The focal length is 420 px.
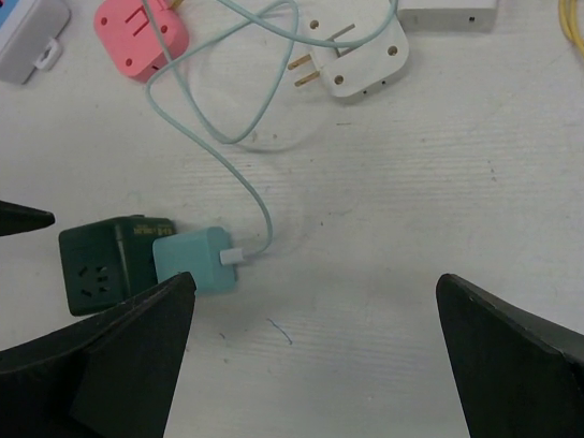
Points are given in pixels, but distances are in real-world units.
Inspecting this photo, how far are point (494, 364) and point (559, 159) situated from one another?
0.595ft

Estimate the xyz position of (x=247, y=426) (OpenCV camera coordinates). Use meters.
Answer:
(-0.031, 0.146, 0.292)

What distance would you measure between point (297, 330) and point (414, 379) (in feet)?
0.266

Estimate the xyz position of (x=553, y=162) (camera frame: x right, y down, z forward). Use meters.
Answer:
(0.149, -0.032, 0.231)

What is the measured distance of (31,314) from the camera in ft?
1.186

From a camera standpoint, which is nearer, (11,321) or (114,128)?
(114,128)

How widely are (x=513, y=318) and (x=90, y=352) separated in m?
0.093

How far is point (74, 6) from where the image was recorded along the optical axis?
1.157 ft

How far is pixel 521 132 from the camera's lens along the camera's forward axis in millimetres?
238

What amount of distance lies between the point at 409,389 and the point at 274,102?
207mm

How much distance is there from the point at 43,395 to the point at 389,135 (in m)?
0.233

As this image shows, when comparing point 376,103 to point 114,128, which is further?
point 114,128

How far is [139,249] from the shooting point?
0.896 ft

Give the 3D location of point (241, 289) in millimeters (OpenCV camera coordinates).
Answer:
(-35, 49, 296)

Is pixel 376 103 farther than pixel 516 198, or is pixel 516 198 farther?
pixel 376 103

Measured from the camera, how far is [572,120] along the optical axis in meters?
0.229

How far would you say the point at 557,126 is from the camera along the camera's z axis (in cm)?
23.1

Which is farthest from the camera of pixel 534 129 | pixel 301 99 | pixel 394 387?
pixel 301 99

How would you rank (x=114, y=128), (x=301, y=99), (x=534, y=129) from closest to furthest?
(x=534, y=129), (x=301, y=99), (x=114, y=128)

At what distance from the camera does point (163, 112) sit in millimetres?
321

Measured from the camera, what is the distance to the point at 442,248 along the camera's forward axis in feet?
0.823

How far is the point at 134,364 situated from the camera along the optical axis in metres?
0.104

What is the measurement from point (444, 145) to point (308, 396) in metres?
0.184
